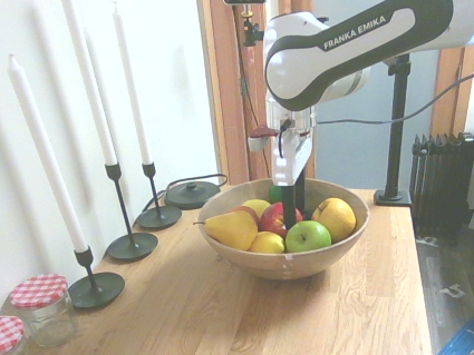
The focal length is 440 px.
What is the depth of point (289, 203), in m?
0.772
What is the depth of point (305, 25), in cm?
66.5
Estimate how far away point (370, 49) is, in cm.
52.2
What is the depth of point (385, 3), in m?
0.498
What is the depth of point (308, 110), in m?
0.724
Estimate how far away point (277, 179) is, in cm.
71.1
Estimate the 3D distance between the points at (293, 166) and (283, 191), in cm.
6.8
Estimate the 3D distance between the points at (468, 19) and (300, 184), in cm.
42.9
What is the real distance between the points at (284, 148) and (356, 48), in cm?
20.2
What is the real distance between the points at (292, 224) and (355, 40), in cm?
35.1
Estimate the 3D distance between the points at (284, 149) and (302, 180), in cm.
16.6
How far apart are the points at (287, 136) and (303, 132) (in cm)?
6.0
